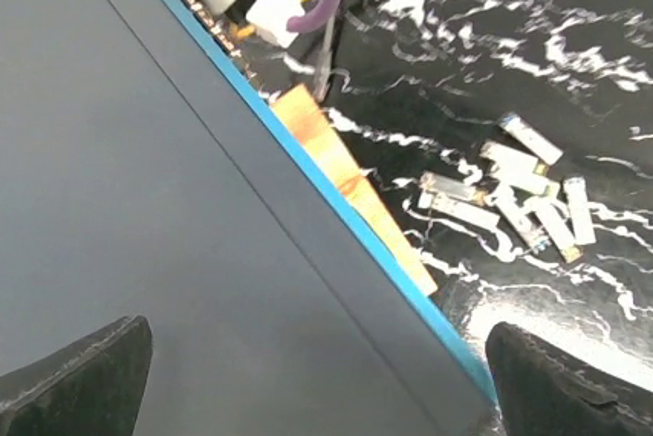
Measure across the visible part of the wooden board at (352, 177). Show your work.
True size ≈ 21.5 cm
Edges: (285, 93), (432, 277)
Size in the image = √((432 − 285)² + (277 − 93)²) = 236 px
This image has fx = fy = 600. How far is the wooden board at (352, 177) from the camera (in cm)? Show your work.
Distance from the camera = focal length × true size / size in the image = 600 × 21.5 / 236 = 54.7 cm
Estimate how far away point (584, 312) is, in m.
0.475
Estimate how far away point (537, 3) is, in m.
0.526
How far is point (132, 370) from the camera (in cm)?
13.5
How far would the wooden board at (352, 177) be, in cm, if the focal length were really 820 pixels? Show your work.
Distance from the camera = focal length × true size / size in the image = 820 × 21.5 / 236 = 74.7 cm
